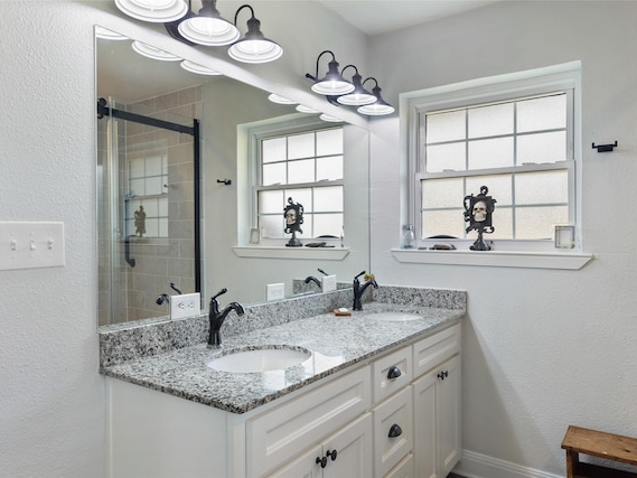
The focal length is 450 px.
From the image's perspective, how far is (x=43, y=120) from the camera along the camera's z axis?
4.01ft

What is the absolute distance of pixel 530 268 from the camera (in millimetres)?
2263

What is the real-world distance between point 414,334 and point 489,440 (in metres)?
0.97

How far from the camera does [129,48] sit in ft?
4.76

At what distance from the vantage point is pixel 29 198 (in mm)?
1194

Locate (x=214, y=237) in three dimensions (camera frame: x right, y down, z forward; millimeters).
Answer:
(-418, -4, 1815)

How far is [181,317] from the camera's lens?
1.59 meters

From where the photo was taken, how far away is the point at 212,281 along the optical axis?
5.79ft

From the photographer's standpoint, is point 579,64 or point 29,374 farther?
point 579,64

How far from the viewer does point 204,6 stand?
1497mm

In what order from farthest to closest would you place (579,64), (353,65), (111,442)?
(353,65)
(579,64)
(111,442)

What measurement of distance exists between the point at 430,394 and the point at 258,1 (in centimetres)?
191

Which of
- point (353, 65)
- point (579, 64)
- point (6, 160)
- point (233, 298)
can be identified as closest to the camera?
point (6, 160)

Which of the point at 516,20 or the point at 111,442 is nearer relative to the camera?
the point at 111,442

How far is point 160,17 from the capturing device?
1448 mm

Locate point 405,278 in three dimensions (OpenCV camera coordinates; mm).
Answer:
(503, 226, 2634)

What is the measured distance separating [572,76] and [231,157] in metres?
1.72

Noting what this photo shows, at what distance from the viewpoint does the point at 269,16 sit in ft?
6.69

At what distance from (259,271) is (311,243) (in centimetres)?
48

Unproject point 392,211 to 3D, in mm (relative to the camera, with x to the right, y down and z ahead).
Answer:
(432, -164, 2672)

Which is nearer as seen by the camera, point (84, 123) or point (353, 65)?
point (84, 123)

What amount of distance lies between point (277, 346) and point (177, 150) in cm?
80

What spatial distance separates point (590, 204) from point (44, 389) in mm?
2262
